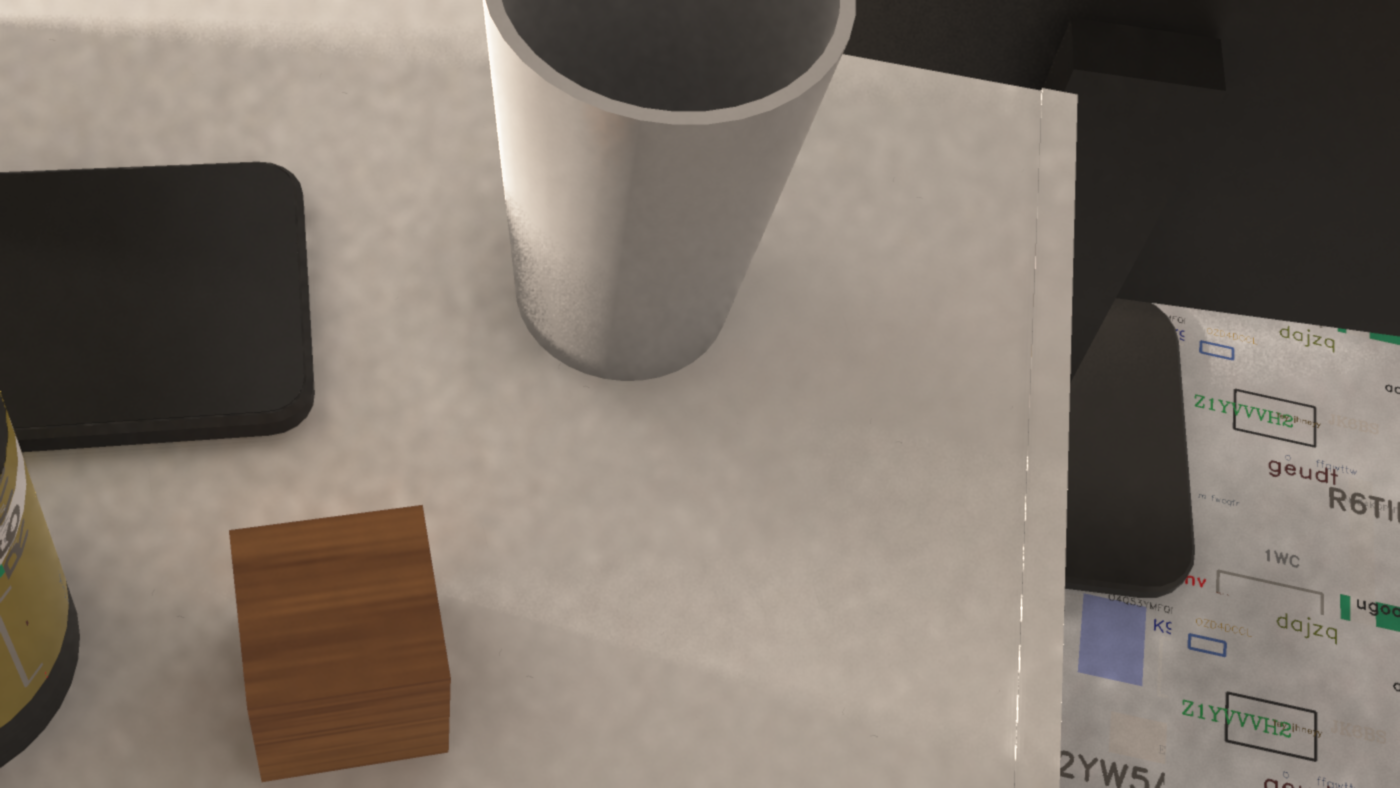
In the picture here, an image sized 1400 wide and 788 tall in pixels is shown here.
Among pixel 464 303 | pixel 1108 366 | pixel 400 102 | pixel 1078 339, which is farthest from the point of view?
pixel 1108 366

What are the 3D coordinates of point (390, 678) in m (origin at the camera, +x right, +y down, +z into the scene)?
(-0.056, 0.051, 0.340)

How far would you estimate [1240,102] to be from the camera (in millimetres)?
707

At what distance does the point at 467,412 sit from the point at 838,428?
0.083 metres

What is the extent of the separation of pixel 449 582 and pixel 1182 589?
563 mm

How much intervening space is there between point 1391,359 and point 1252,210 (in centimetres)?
25.3

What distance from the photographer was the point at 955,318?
1.460 feet

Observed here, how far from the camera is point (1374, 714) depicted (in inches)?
33.71

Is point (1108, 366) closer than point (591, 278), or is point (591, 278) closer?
point (591, 278)

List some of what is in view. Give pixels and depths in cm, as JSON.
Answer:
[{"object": "cup", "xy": [646, 184], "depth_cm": 35.2}]

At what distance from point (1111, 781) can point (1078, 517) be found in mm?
126

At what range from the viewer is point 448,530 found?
0.399 meters

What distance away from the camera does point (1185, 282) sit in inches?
31.58

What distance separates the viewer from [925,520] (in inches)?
16.31

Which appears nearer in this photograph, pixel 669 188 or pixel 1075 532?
pixel 669 188

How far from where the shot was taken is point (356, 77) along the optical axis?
18.18 inches

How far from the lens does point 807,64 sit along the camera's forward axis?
1.230ft

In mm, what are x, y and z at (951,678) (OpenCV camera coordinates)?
(53, 60, 395)
